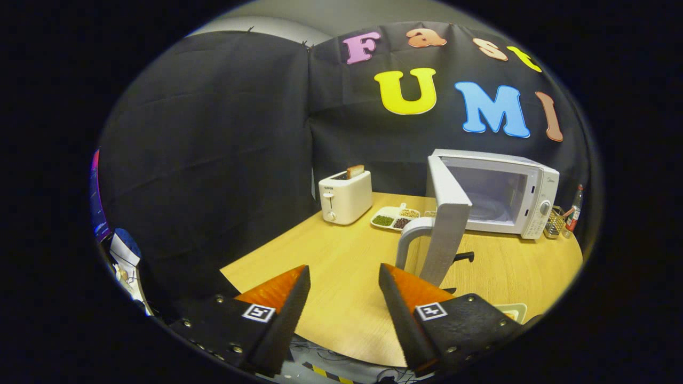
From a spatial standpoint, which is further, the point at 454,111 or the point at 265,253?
the point at 454,111

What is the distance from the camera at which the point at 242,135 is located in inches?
24.13

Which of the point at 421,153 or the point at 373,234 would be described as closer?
the point at 373,234

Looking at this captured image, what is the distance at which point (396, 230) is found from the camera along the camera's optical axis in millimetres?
514

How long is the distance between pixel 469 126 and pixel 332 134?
717 mm

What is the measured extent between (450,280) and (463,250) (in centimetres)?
11.3

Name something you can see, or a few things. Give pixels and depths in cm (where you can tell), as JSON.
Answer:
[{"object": "wooden table", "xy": [341, 250], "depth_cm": 44.3}, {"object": "white toaster", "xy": [345, 196], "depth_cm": 53.0}, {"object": "white microwave", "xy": [526, 194]}, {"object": "bottle", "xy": [574, 215]}, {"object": "pale curved handle", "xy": [409, 237], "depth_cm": 18.2}, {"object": "small wire basket", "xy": [554, 222]}]

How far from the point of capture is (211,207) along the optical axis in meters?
0.549

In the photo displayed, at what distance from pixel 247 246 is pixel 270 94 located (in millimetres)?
861

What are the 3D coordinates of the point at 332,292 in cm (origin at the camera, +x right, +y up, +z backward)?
(-2.9, -21.3, -30.0)

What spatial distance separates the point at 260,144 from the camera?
0.696 m

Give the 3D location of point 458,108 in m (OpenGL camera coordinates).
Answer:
(0.504, 0.471, -0.563)

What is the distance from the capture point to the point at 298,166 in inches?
35.81

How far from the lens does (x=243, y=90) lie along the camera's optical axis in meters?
0.533

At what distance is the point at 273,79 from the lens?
634 mm

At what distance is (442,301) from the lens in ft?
0.245

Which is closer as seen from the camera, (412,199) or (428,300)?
(428,300)

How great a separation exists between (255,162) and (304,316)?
2.341 ft
